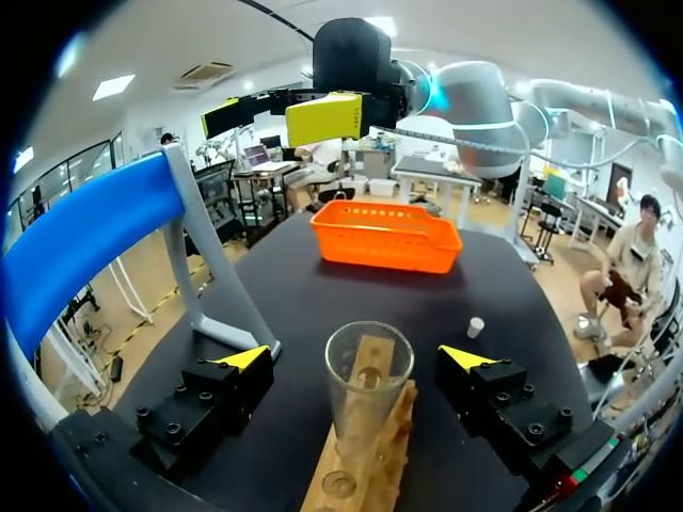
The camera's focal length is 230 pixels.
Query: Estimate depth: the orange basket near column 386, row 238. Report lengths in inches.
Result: 15.7 in
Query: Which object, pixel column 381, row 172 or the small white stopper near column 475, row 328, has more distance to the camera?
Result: Pixel column 381, row 172
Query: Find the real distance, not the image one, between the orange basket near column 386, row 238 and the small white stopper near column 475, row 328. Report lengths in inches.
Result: 8.4 in
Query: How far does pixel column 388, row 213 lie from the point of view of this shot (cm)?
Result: 51.8 cm
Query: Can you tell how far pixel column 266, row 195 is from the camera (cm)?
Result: 263.5 cm
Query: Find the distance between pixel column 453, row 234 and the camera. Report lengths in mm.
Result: 451 mm
